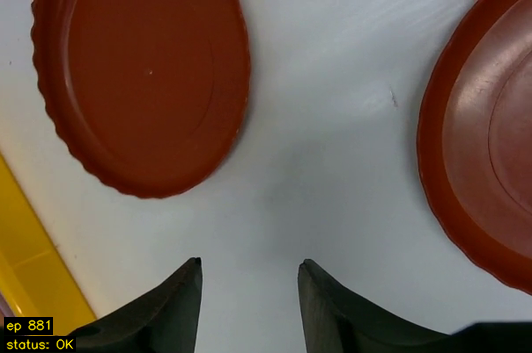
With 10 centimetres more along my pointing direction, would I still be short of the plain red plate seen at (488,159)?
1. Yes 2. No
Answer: 2
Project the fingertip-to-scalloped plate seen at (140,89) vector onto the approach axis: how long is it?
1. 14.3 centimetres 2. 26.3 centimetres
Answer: 1
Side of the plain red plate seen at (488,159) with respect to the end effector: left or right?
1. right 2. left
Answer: 1
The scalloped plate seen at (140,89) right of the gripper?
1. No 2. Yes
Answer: 1
